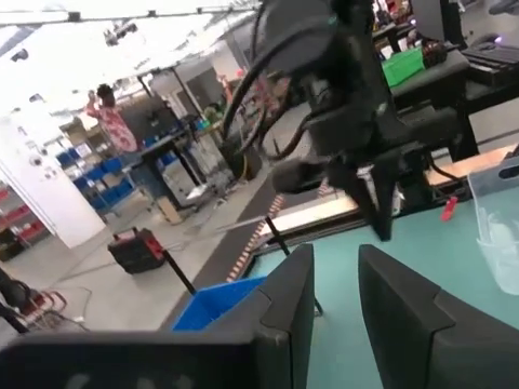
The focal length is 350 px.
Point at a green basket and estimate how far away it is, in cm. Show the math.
Pixel: (403, 64)
Endpoints: (398, 53), (409, 77)
Size in the image = √((409 - 398)² + (77 - 53)²) = 26 px
Physical size ≈ 7.0 cm
Distance from the camera = focal length · physical size / size in the image = 350 · 7.0 / 26 = 94.2 cm
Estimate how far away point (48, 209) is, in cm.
444.0
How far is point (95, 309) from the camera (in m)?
3.172
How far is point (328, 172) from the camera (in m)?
0.339
